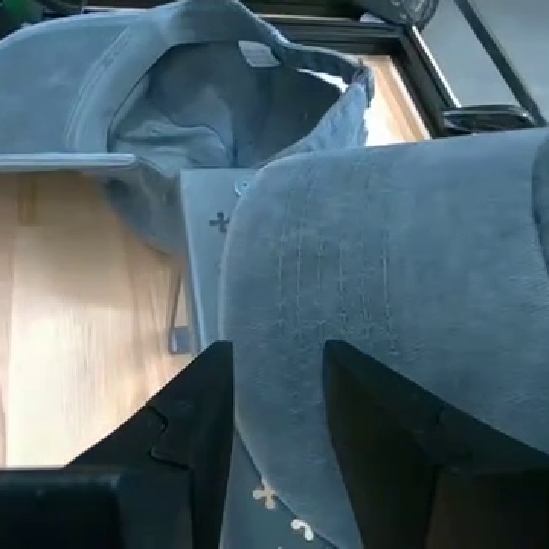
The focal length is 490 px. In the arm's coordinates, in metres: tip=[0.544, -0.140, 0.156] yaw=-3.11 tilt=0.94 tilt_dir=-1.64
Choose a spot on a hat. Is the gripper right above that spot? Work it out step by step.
Hat: at (125, 96)
Where the gripper would land: (212, 488)
Gap right in the image ≈ -0.072 m
Gap up in the image ≈ 0.245 m
Image right, in the arm's axes = (cos(yaw), sin(yaw)) = (cos(-3.11), sin(-3.11)) = (-1.000, -0.032)
Image up, in the arm's axes = (-sin(yaw), cos(yaw)) = (0.032, -1.000)
Move = gap right × image right + gap up × image up = -0.072 × (-1.000, -0.032) + 0.245 × (0.032, -1.000) = (0.080, -0.243) m
New position = tip + move = (0.544, -0.140) + (0.080, -0.243) = (0.624, -0.383) m
Distance to move = √(0.080² + (-0.243)²) = 0.256 m
Lined up (within 0.02 m)? 0.256 ≥ 0.02, so no
